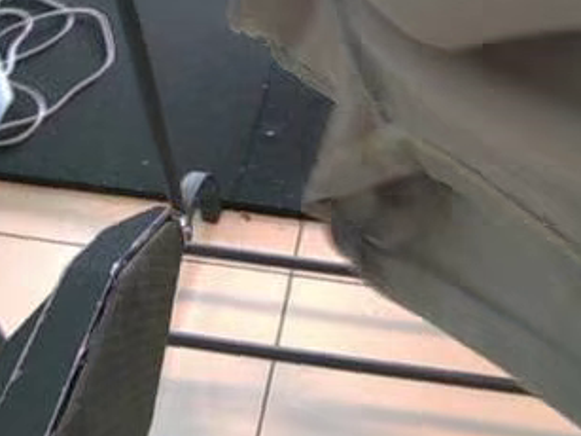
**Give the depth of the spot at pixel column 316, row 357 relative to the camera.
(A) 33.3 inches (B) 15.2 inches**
(A)

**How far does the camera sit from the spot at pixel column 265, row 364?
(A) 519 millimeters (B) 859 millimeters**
(B)

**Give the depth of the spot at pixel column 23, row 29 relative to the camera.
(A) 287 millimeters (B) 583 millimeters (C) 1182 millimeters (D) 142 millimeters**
(C)

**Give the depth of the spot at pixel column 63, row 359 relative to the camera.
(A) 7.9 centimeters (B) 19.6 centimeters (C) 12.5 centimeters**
(A)

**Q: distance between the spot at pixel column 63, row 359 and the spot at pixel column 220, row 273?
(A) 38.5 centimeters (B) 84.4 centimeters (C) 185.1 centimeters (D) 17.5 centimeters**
(B)

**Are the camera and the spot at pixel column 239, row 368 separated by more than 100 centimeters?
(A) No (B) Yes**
(A)

